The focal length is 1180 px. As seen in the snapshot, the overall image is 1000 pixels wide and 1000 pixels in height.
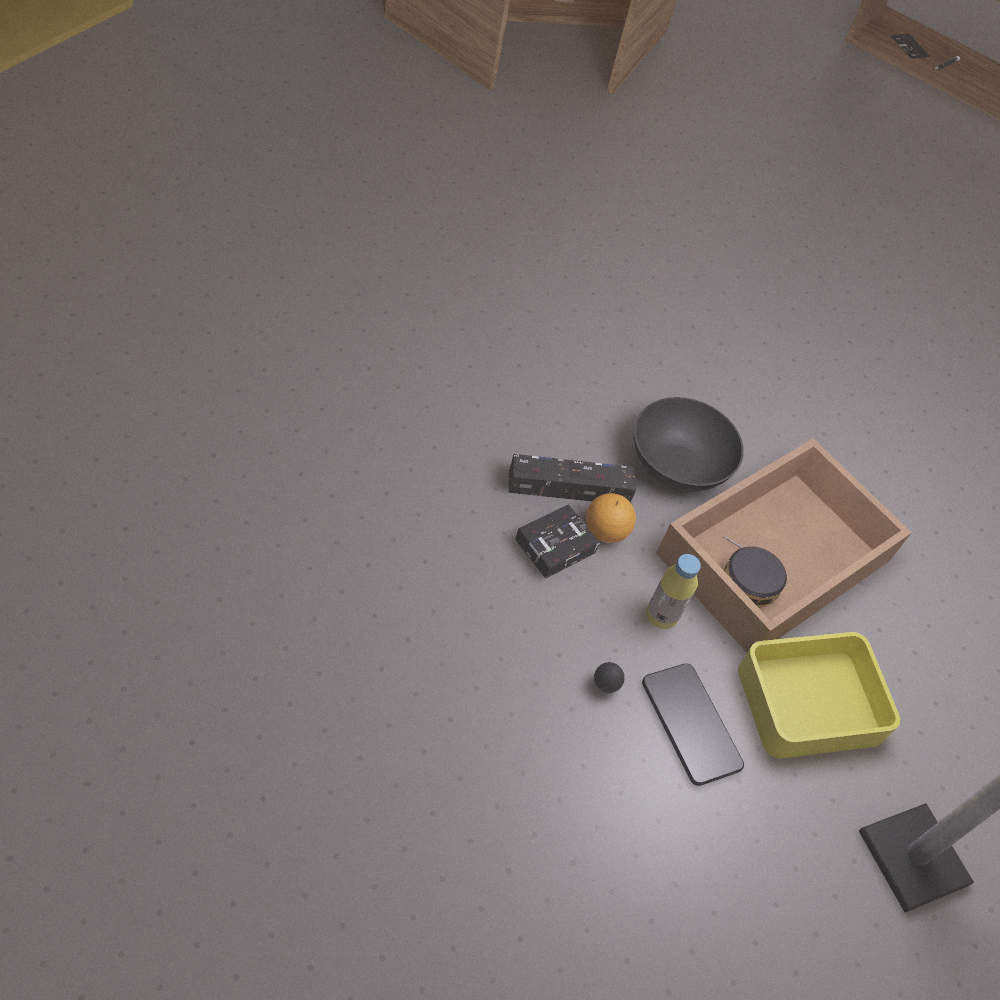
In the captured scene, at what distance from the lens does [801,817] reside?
148.9 centimetres

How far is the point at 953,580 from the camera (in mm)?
1753

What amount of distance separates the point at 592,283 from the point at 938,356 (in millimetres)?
612

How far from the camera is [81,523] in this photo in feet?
5.15

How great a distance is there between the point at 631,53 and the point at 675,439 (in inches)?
36.21

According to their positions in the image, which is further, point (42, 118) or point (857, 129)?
point (857, 129)

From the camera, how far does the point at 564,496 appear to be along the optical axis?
5.642 feet

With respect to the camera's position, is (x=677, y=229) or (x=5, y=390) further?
(x=677, y=229)

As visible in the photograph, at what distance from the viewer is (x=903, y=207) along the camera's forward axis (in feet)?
7.46

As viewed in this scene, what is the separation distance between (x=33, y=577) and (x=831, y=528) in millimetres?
1123

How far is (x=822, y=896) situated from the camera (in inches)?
56.38

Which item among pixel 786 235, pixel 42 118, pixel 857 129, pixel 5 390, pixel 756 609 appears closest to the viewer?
pixel 756 609

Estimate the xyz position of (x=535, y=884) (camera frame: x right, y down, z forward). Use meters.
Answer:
(0.042, 0.450, 1.383)

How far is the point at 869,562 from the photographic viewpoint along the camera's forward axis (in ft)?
5.43

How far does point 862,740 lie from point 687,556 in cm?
33.0

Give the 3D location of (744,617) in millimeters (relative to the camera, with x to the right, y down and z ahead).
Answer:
(329, 158, 1590)

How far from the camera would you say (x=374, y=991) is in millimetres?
1285
